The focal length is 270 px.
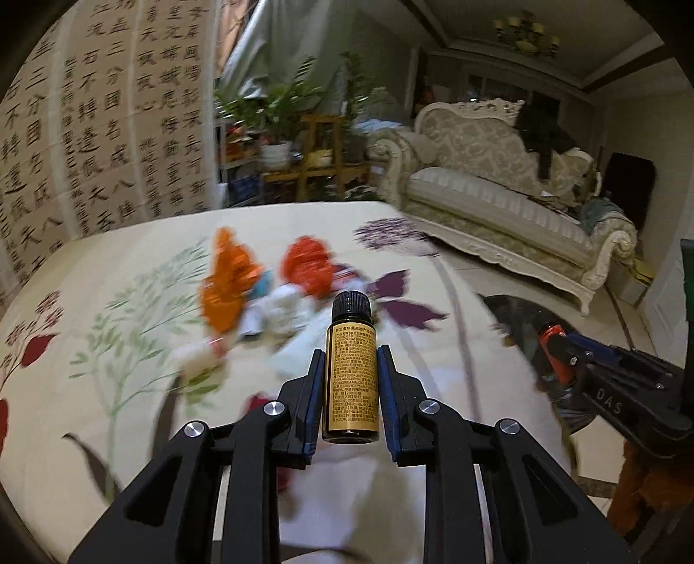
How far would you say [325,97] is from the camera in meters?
1.443

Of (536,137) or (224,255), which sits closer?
(224,255)

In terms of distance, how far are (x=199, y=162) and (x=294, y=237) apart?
849 mm

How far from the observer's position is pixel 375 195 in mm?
1580

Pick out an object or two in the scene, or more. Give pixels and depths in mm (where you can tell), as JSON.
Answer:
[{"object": "wooden stand", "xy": [313, 143], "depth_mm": 1233}, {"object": "calligraphy screen", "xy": [87, 130]}, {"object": "floral tablecloth", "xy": [130, 278], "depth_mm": 266}, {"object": "gold label", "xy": [350, 373], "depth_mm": 102}]

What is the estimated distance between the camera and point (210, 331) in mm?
218

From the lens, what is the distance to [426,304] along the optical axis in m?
0.268

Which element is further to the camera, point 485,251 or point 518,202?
point 485,251

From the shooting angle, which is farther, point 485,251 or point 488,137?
point 488,137

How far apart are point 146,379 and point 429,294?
0.952 ft

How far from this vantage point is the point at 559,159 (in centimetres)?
139.9

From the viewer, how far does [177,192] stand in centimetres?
85.6

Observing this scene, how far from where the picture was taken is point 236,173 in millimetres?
1311

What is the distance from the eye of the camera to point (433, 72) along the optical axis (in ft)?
13.023

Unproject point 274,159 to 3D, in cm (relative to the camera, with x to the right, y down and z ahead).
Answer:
(-34.5, -58.6, 114.3)

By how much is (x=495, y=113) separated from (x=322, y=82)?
141.2 cm

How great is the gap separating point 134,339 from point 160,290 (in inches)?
3.05

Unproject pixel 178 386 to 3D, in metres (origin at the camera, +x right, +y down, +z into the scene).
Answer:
(-0.133, 0.081, 0.167)
